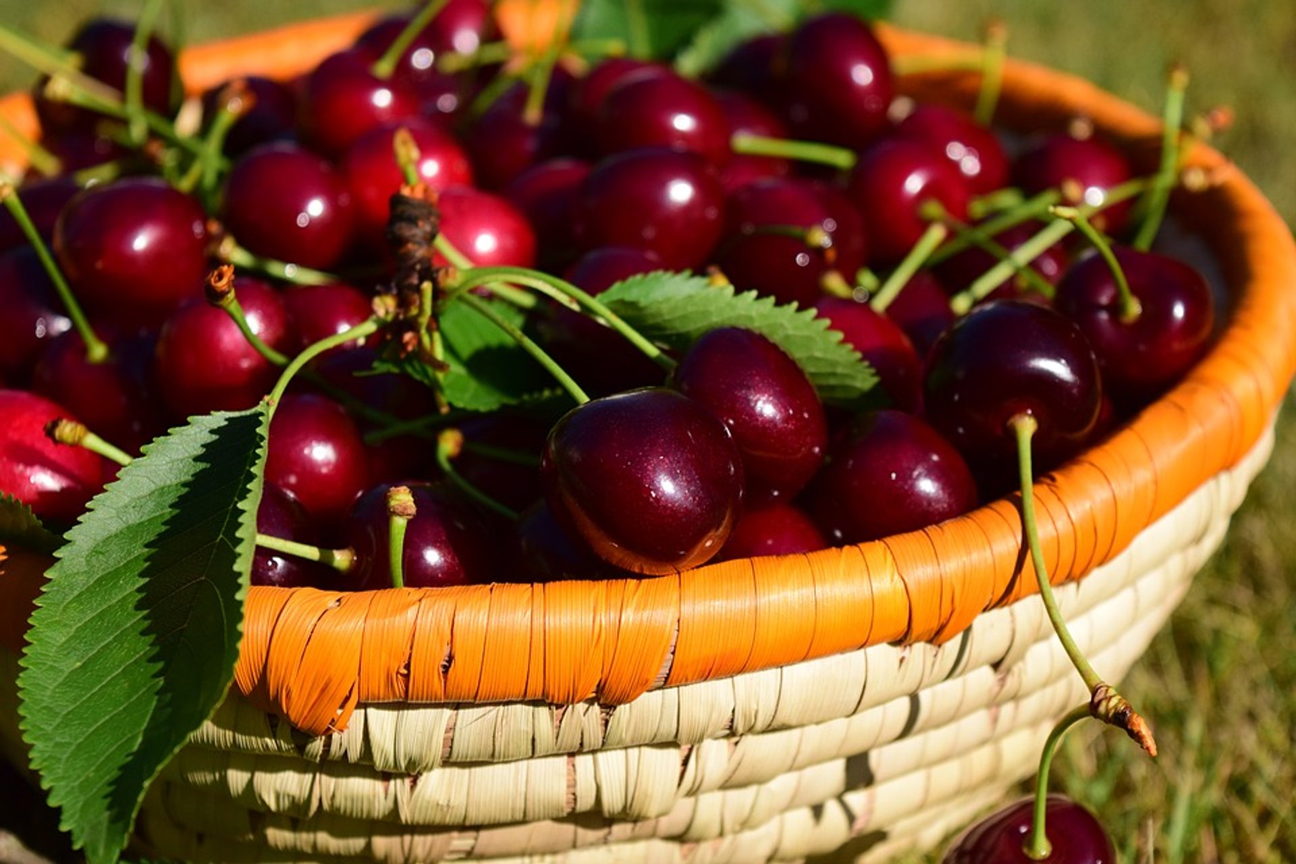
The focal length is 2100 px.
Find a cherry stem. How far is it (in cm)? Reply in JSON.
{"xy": [1166, 160], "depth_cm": 34.7}
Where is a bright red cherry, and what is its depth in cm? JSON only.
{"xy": [644, 478], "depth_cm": 24.6}
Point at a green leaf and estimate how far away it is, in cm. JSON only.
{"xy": [749, 311], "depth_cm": 27.7}
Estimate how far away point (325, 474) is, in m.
0.279
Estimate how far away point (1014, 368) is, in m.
0.272
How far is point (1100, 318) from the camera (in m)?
0.298
